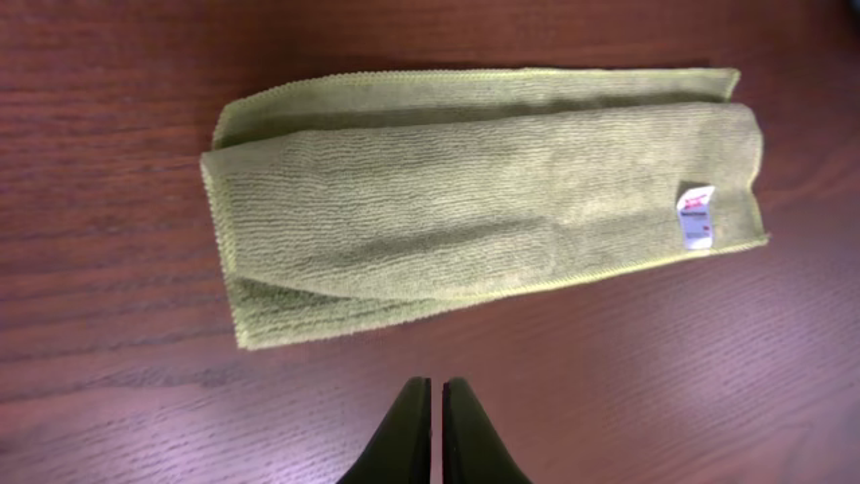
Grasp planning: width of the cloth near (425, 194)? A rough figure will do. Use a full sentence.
The cloth near (425, 194) is roughly 11 centimetres across.

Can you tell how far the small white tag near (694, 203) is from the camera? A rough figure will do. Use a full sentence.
The depth of the small white tag near (694, 203) is 26 centimetres.

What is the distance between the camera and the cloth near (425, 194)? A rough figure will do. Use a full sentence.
Seen from the camera, the cloth near (425, 194) lies at a depth of 19 centimetres.

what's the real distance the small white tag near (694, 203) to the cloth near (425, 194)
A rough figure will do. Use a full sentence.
Measured in 3D, the distance from the small white tag near (694, 203) to the cloth near (425, 194) is 18 centimetres.

